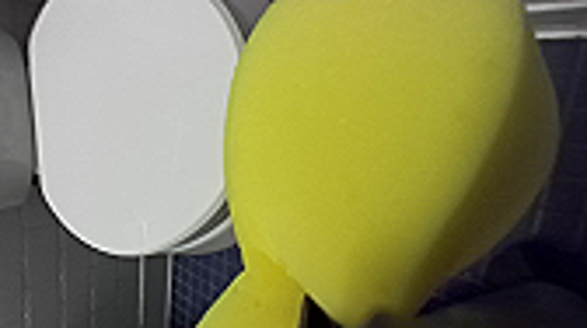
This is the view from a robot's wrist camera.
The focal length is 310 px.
Looking through the camera, the spot at pixel (x=193, y=137) is about 28.2 cm away.
The depth of the closed lid near (x=131, y=123) is 33.5 cm.
Between the spot at pixel (x=578, y=225) and the spot at pixel (x=162, y=273), the more distant from the lens is the spot at pixel (x=162, y=273).
The spot at pixel (x=29, y=127) lies at roughly 49.0 cm from the camera.
The distance from the spot at pixel (x=64, y=26) to the closed lid near (x=131, y=123) is 19.3 cm.
The depth of the spot at pixel (x=64, y=26) is 39.7 cm.
In this image, the depth of the spot at pixel (x=183, y=68) is roughly 28.0 cm.
Going straight from the spot at pixel (x=193, y=137) to the spot at pixel (x=106, y=287) covers 90.8 cm.
